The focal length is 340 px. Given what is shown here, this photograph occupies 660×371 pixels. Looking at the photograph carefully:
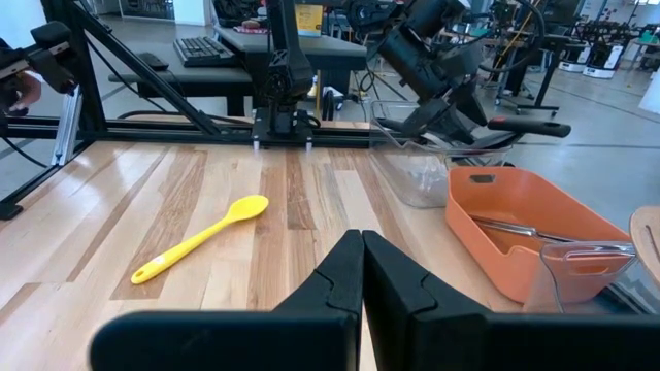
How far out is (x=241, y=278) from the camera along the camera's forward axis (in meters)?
0.37

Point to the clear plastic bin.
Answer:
[406, 176]

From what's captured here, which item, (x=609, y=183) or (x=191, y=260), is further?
(x=609, y=183)

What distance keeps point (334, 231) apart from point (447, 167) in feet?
0.64

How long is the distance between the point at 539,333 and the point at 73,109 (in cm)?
73.5

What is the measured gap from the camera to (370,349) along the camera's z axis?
30.6 cm

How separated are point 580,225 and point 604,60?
694.1cm

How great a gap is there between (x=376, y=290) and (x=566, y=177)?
11.341 feet

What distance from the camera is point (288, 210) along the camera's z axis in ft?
1.63

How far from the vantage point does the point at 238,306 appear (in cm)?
33.5

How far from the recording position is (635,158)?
11.286ft

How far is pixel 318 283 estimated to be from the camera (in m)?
0.07

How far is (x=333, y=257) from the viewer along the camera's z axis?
8.3cm

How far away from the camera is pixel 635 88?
18.374 feet

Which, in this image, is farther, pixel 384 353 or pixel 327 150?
pixel 327 150

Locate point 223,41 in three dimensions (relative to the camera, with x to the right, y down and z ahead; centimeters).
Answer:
(-36.9, -49.7, 114.5)

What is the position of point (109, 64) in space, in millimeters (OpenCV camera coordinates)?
(-411, -228, 620)

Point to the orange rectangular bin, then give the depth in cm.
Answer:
[476, 243], 41.5 cm

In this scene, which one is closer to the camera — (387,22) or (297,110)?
(387,22)
